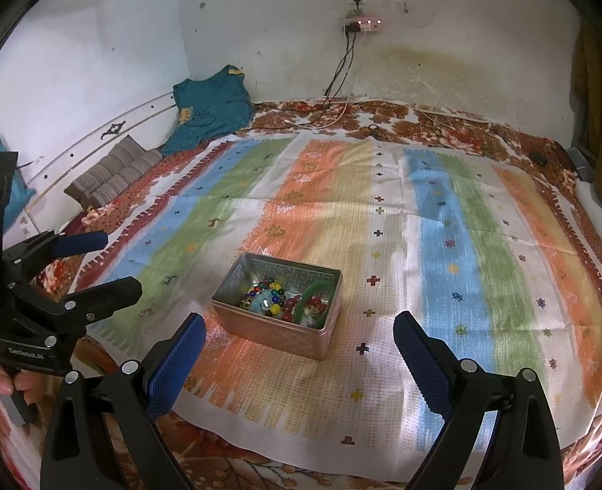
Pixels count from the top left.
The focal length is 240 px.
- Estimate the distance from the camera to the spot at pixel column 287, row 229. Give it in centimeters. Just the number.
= 46.8
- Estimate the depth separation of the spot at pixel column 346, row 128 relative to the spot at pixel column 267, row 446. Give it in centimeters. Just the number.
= 66.7
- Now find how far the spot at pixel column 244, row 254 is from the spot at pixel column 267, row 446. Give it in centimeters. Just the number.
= 24.6
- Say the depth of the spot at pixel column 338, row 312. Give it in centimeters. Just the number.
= 30.2
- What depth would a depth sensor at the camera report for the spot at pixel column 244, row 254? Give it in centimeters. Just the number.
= 33.4
